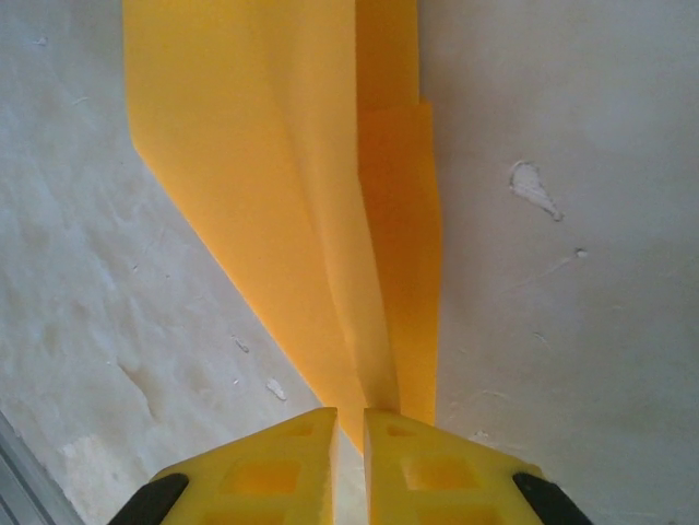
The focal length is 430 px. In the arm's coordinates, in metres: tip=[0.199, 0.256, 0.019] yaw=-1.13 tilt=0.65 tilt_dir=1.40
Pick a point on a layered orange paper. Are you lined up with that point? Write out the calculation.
Layered orange paper: pixel (280, 119)
Spot straight below the gripper: (374, 412)
Error right in the image ≈ -0.025 m
Error up in the image ≈ 0.069 m
Image right, in the arm's axes = (cos(yaw), sin(yaw)) = (cos(-1.13), sin(-1.13)) = (0.427, -0.904)
Image up, in the arm's axes = (-sin(yaw), cos(yaw)) = (0.904, 0.427)
Move = error right × image right + error up × image up = -0.025 × (0.427, -0.904) + 0.069 × (0.904, 0.427) = (0.052, 0.052) m
Target = tip + move = (0.199, 0.256) + (0.052, 0.052) = (0.251, 0.308) m
Length of the move = √(0.052² + 0.052²) = 0.074 m
Lined up (within 0.02 m)? 0.074 ≥ 0.02, so no
